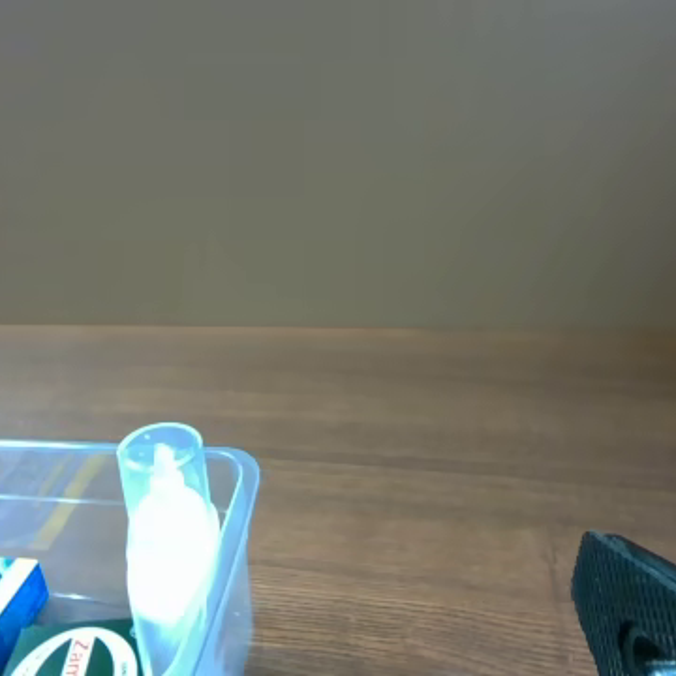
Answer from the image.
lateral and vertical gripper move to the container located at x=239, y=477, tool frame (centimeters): 2.7 to the left / 9.5 down
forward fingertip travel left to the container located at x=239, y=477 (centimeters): 14.4
